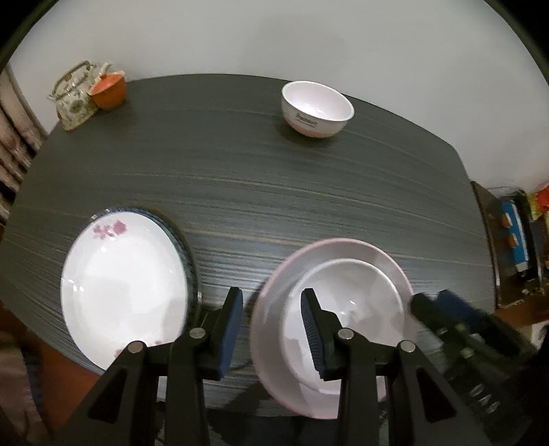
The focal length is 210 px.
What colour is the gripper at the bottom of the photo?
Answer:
The gripper is black.
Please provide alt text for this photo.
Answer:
A black robotic gripper is positioned over a dark table holding plates, bowls and other small tableware.
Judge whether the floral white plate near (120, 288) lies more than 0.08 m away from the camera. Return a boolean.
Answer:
true
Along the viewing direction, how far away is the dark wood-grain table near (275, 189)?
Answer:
0.254 m, roughly.
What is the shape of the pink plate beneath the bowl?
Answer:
Round
